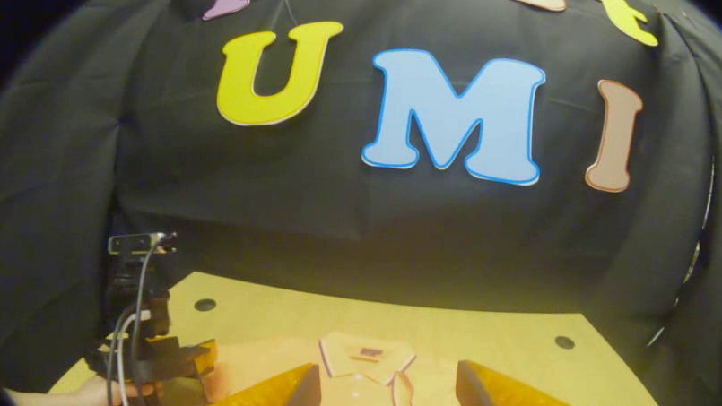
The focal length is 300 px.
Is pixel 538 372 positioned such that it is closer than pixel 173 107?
Yes

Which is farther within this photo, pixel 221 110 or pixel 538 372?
pixel 221 110

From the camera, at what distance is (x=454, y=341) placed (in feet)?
1.570

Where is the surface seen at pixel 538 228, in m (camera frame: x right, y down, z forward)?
(0.378, 0.050, 0.527)

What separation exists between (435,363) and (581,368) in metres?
0.322

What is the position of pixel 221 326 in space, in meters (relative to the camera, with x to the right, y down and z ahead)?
(-0.290, 0.265, 0.476)

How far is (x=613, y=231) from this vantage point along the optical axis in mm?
492

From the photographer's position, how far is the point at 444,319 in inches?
21.91

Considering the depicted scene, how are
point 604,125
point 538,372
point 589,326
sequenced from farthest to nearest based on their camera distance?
point 589,326
point 604,125
point 538,372

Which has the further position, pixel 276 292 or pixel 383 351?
pixel 276 292

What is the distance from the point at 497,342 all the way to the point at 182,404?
0.598 m

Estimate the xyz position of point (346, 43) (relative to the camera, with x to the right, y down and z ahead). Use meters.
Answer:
(-0.041, -0.403, 0.540)

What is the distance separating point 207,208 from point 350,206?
0.365 metres

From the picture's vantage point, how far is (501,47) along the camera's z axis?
0.468m

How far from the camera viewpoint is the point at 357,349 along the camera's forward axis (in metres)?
0.444

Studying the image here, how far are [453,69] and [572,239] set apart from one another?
1.625 feet

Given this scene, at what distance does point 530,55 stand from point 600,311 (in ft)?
2.489

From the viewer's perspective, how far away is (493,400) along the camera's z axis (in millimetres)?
82

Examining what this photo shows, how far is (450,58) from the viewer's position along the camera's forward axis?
1.638 feet

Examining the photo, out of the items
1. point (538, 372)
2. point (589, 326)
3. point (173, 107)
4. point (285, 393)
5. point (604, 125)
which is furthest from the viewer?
point (173, 107)

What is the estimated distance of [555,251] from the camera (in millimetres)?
532

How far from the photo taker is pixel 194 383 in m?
0.313

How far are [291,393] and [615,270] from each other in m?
0.801
